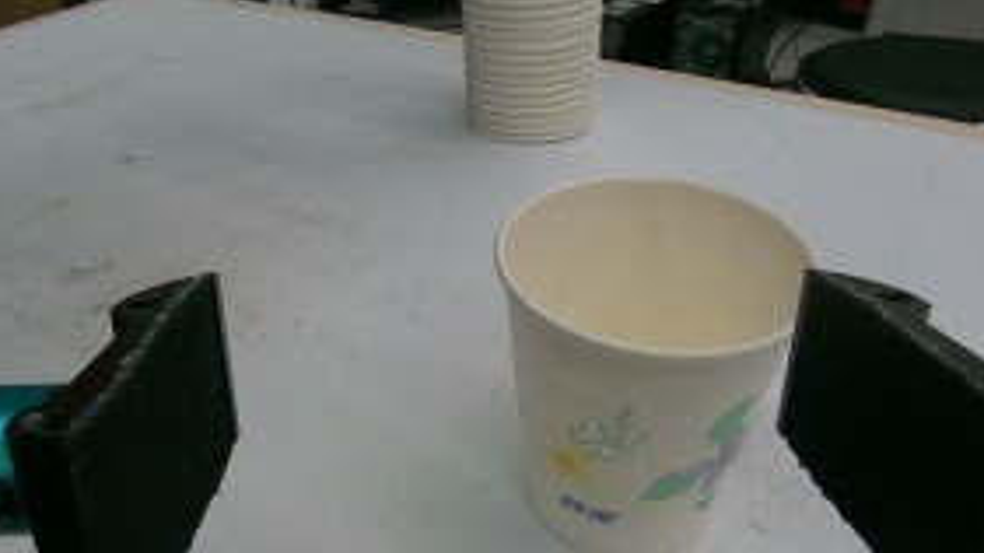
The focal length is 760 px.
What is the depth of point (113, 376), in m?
0.079
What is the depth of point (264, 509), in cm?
22.0
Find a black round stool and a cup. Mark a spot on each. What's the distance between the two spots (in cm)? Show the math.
Black round stool: at (947, 78), depth ≈ 101.2 cm
Cup: at (653, 267), depth ≈ 20.7 cm
Gap in the image plane ≈ 70.7 cm
Depth gap = 101.2 - 20.7 = 80.5 cm
Straight-line distance = √(gap in the image plane² + depth gap²) = √(70.7² + 80.5²) = 107.1 cm
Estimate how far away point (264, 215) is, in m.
0.356
